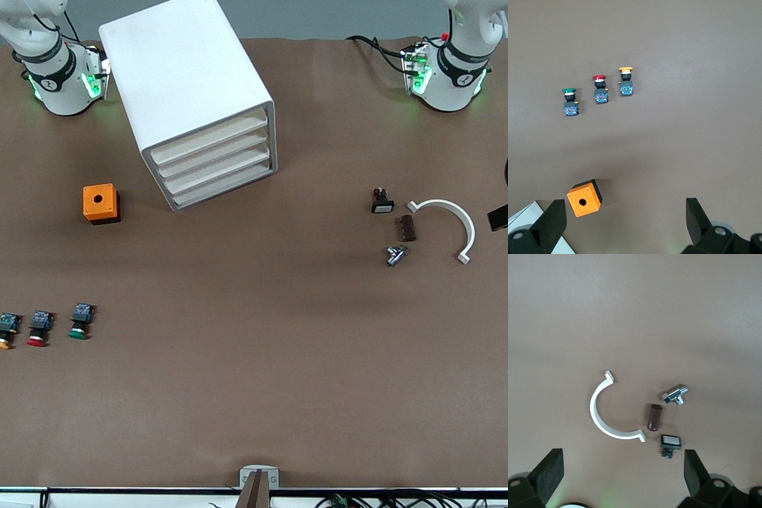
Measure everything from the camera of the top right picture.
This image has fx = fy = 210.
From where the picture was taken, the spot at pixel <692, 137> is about 625 mm away.
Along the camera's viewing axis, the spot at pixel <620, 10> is 583 mm out.
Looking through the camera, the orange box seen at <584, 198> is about 601 mm away.
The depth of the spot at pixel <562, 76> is 617 mm.
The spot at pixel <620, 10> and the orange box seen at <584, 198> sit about 554 mm from each other.
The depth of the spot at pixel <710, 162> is 633 mm.
